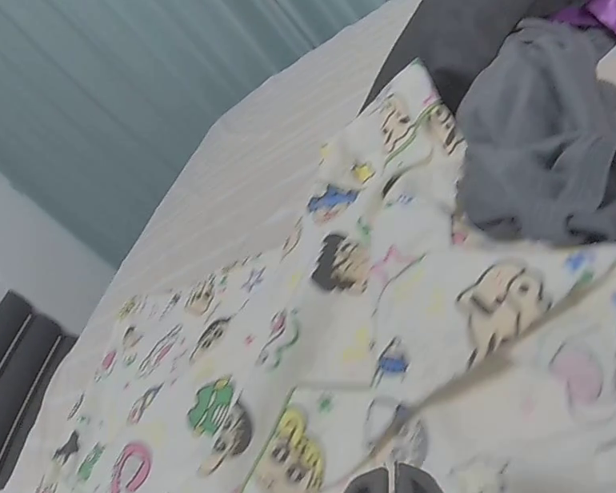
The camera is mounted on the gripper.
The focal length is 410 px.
Of the spot at pixel (218, 128) and the spot at pixel (37, 57), the more distant from the viewpoint is the spot at pixel (37, 57).
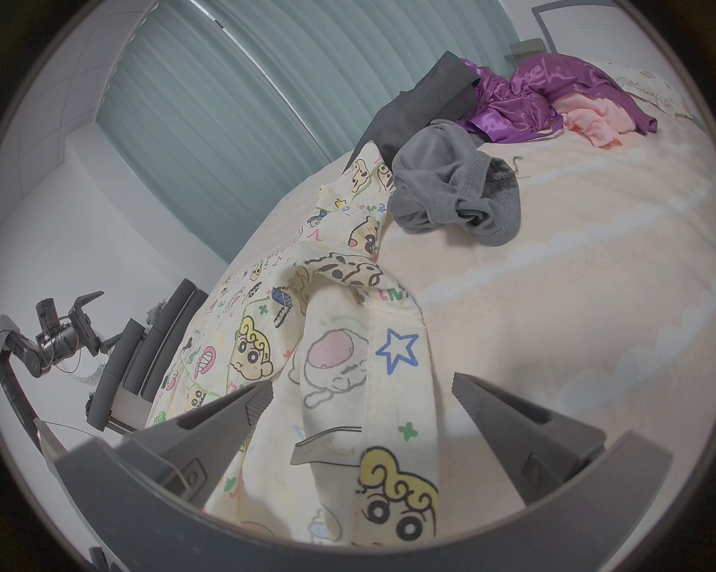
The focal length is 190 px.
Of the spot at pixel (184, 316) and the spot at pixel (389, 368), the more distant from the viewpoint is the spot at pixel (184, 316).
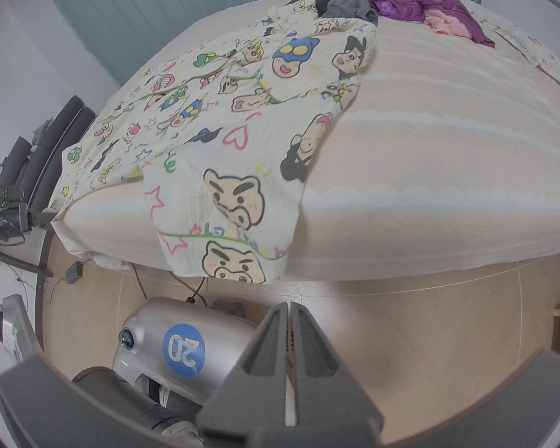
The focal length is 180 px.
Of the spot at pixel (389, 306) and the spot at pixel (197, 88), the more distant from the viewpoint is the spot at pixel (389, 306).
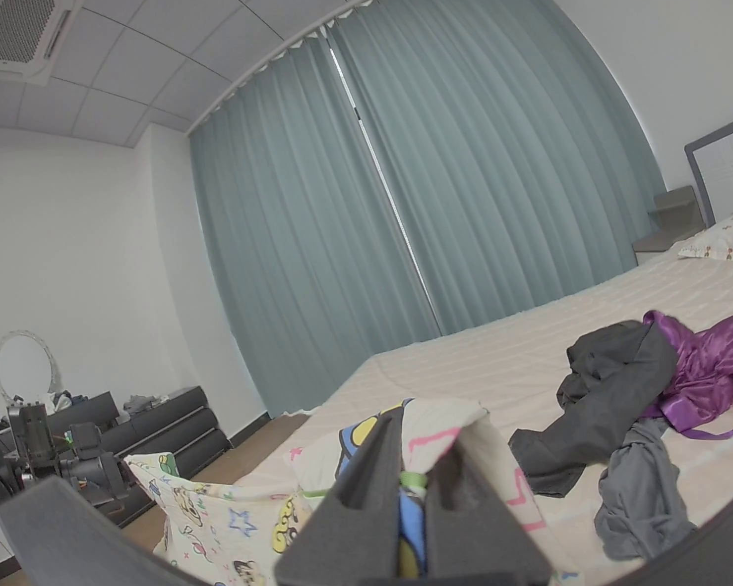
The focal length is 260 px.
Of the spot at pixel (304, 106) and the spot at pixel (486, 177), the more distant from the viewpoint is the spot at pixel (304, 106).
